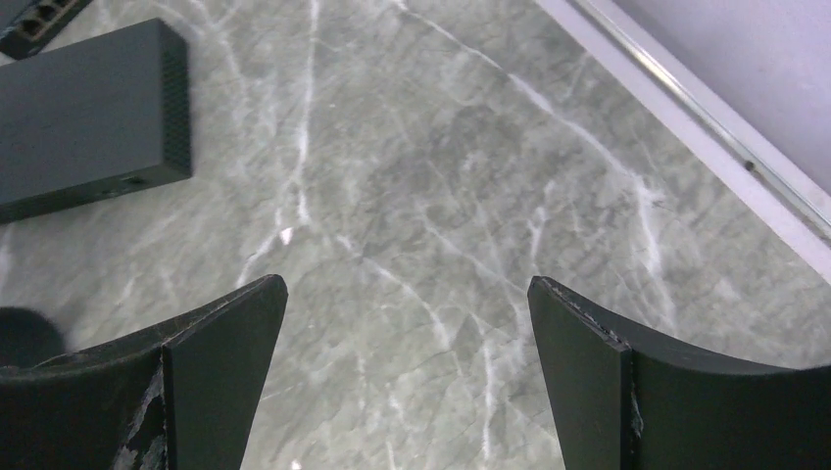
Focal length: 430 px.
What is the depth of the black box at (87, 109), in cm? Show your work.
Physical span ~ 10.3 cm
Edge pixels: (71, 45), (109, 197)
Span in pixels = sqrt((109 - 71)**2 + (197 - 45)**2) = 157 px
Distance = focal length * physical span / span in pixels = 430 * 10.3 / 157 = 28.2 cm
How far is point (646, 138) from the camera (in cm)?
21.6
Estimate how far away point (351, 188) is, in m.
0.242
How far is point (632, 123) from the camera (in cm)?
21.9
